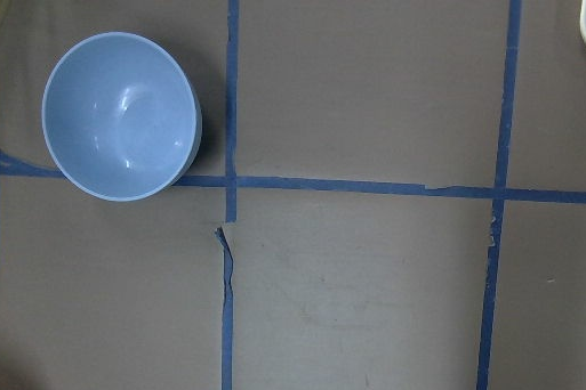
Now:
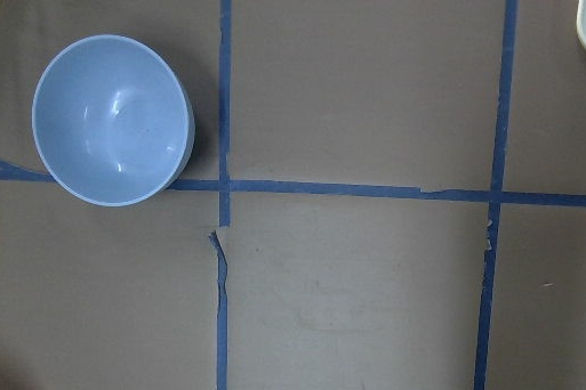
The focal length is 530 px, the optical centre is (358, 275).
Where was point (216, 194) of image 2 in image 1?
[223, 190]
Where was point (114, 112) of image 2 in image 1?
[123, 108]
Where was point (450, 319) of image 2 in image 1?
[454, 315]
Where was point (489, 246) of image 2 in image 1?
[492, 243]
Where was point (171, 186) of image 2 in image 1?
[178, 182]
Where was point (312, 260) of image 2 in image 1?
[317, 256]
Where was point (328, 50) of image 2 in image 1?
[334, 48]
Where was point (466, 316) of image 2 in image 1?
[469, 312]
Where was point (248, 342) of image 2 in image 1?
[253, 337]
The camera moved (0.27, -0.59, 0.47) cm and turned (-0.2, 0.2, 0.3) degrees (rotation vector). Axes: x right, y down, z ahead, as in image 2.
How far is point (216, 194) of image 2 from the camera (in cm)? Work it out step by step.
Same point in image 1: (223, 190)
Lens distortion: small
Corrected for the turn = (223, 190) rotated by (0.2, -0.2, -0.3) degrees = (221, 189)
Shift in x = 221 - 216 = 5 px, too small to triangulate
Depth by eye ≈ 47.7 cm
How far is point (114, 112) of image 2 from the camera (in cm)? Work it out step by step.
Same point in image 1: (123, 108)
Lens distortion: small
Corrected for the turn = (123, 108) rotated by (0.2, -0.2, -0.3) degrees = (120, 107)
Shift in x = 120 - 114 = 6 px, too small to triangulate
Depth by eye ≈ 46.3 cm
